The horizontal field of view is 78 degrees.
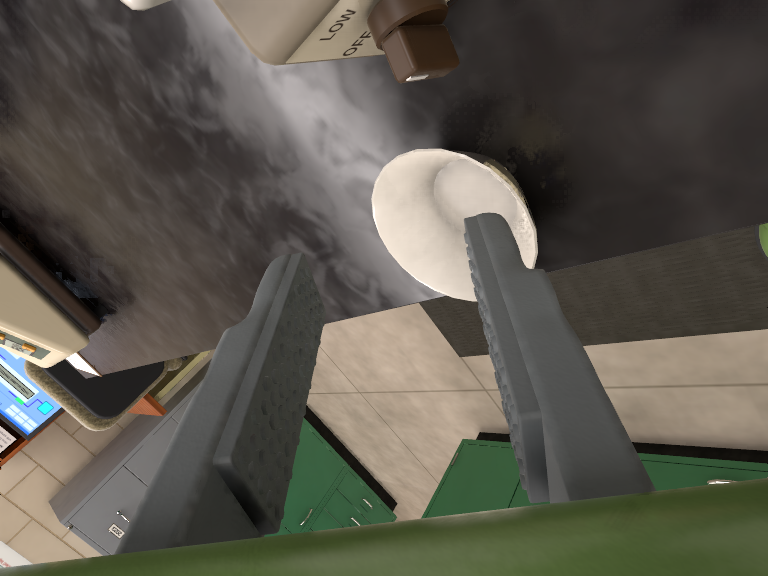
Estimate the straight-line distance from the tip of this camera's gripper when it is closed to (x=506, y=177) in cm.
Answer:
7.9

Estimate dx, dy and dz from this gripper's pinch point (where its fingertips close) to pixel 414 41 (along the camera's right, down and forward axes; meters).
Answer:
(0.007, -0.066, 0.004)

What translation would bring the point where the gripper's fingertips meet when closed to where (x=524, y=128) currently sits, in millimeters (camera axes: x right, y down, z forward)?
(58, -56, 57)

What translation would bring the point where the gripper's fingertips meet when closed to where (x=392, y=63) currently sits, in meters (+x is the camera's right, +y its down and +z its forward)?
(0.001, -0.060, 0.007)

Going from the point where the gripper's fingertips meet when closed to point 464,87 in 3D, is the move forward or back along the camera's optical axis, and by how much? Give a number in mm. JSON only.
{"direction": "forward", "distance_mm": 60}

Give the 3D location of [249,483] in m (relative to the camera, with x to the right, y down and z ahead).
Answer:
(-0.023, 0.033, 0.080)

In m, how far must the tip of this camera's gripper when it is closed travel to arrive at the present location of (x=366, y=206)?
0.147

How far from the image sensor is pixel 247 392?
0.291 feet

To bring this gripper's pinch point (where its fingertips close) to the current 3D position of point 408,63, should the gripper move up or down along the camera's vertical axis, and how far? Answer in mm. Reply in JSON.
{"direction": "up", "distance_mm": 59}

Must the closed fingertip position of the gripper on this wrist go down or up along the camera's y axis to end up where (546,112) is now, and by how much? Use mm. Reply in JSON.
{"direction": "up", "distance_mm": 60}

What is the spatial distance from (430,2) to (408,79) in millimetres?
23

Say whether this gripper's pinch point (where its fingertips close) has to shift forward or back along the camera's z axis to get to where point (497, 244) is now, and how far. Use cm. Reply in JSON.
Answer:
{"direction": "back", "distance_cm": 3.5}

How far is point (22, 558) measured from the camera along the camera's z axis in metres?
2.619

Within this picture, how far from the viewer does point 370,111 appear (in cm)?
24.0

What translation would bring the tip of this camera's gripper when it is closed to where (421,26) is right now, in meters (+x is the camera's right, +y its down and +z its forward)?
(0.010, -0.073, 0.008)

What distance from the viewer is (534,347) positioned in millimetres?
79

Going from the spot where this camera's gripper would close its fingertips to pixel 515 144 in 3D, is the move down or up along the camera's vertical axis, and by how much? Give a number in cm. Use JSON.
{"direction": "up", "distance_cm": 5.2}

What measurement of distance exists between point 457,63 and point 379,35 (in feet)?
0.094

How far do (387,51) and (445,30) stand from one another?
0.080 feet

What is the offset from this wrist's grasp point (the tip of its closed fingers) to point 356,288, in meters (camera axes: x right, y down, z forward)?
(-0.022, 0.012, 0.204)
